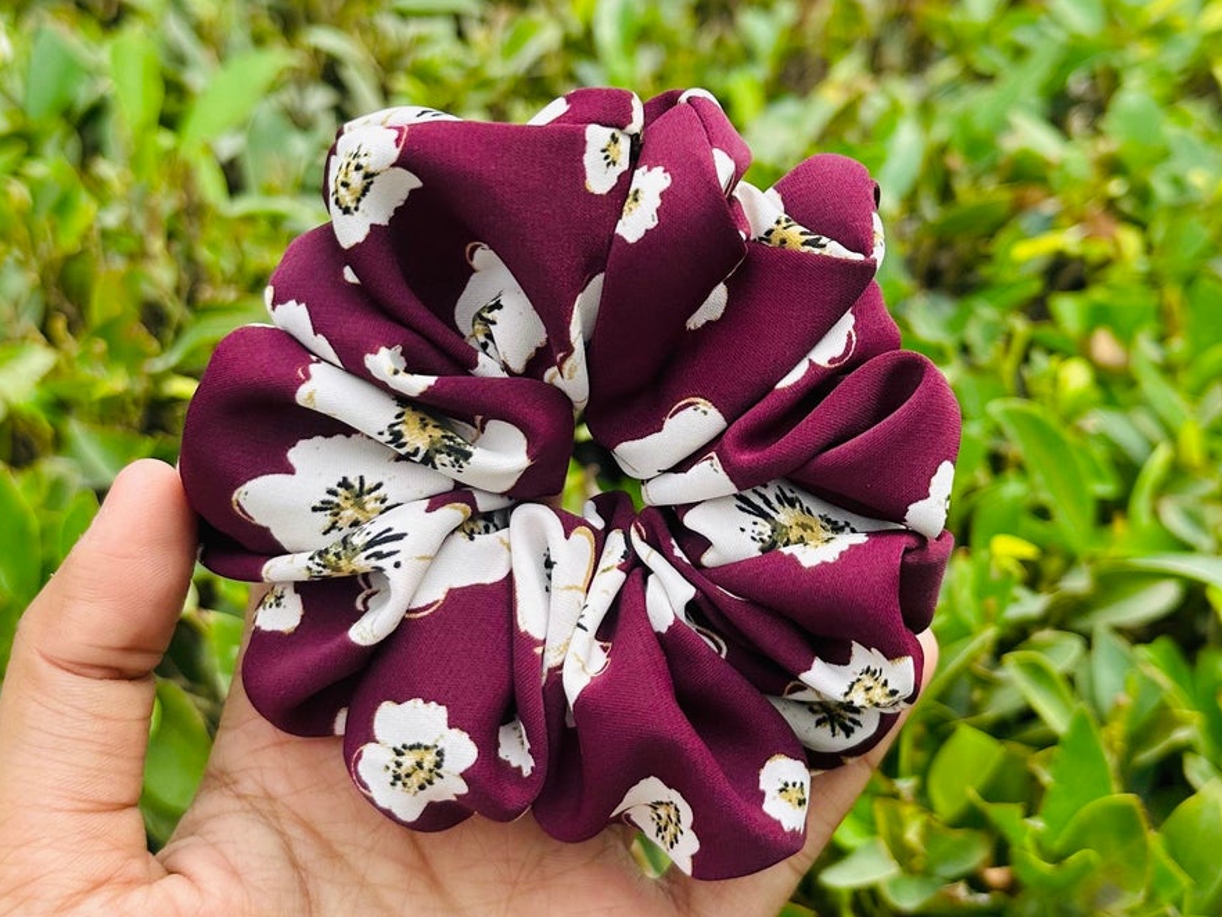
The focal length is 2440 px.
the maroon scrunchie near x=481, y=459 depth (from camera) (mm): 304
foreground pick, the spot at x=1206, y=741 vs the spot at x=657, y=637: spot at x=657, y=637
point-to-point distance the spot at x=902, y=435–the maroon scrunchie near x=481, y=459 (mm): 52
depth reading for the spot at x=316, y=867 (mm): 334
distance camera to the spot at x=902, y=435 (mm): 300
